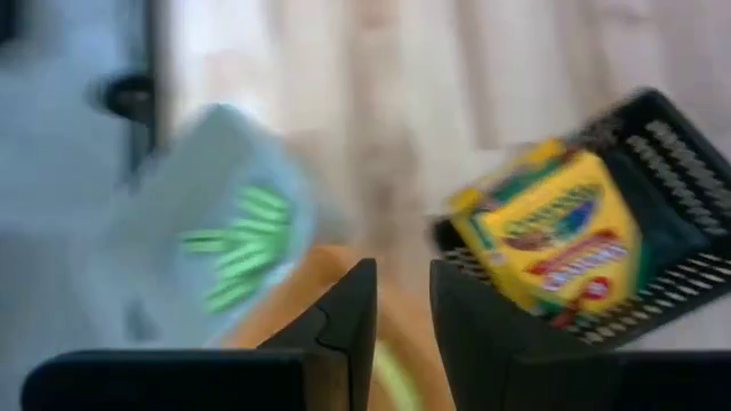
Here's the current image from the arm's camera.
The depth at the surface at (390, 292) is thirty centimetres.
Relative to the camera, the surface at (522, 239) sits at a depth of twenty-three centimetres.
Between the surface at (117, 107) and the surface at (496, 98), the distance is forty-one centimetres.
A string stretched from the surface at (396, 389) to the surface at (522, 239) would measure fifteen centimetres.
The camera sees the surface at (448, 321) at a depth of nine centimetres.
The z-distance from the camera to the surface at (396, 389) is twenty-eight centimetres.
Along the camera's viewing axis, the surface at (117, 107) is forty-two centimetres out.
